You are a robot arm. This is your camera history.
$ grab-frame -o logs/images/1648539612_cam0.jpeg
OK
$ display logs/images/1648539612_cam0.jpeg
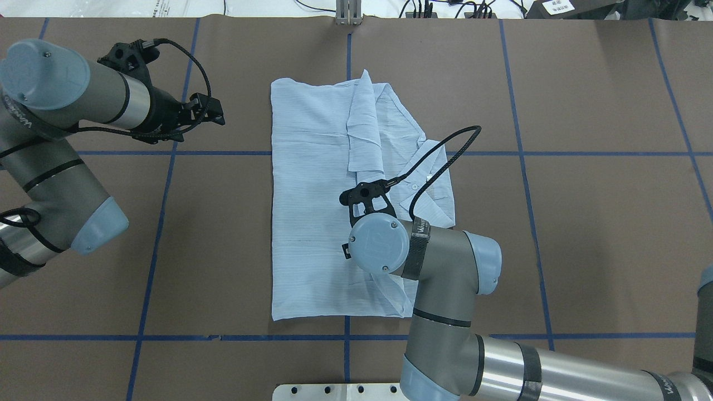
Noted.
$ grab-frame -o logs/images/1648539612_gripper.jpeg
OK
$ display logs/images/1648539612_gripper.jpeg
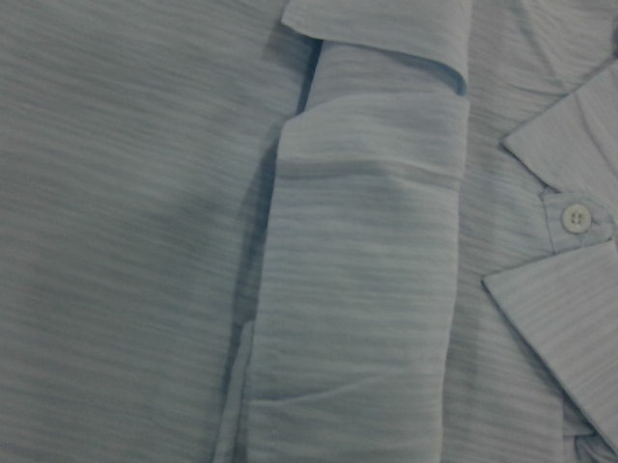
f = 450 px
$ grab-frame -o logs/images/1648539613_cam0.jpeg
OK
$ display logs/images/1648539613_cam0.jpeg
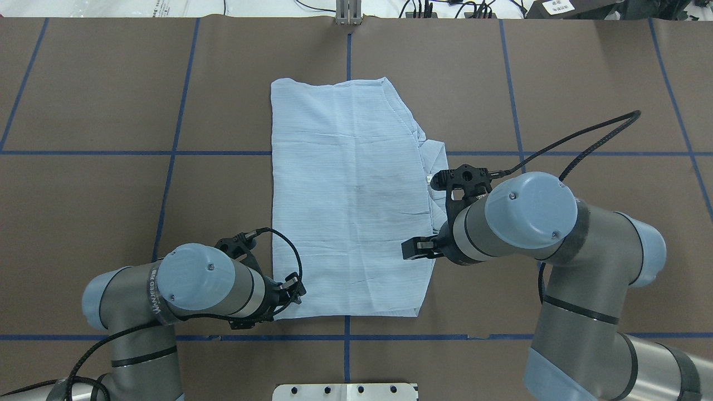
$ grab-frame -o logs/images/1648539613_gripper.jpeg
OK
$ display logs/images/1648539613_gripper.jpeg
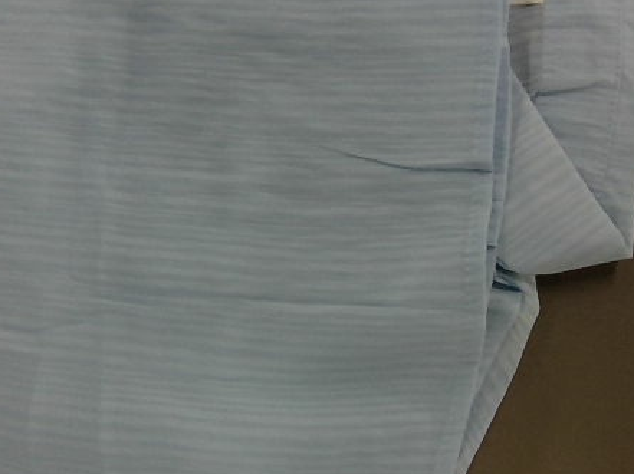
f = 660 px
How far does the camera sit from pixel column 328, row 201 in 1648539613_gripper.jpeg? That's 26.5 cm.
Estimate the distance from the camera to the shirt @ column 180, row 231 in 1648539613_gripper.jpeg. About 27.4 cm.
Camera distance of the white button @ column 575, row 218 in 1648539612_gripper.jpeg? I'd say 19.4 cm.
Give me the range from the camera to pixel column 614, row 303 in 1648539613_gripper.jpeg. It's about 24.8 cm away.
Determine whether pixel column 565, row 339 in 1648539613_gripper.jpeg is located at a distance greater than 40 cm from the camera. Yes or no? No
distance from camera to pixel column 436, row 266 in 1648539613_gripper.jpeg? Close to 25.6 cm.
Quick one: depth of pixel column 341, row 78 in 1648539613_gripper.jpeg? Approximately 26.8 cm.
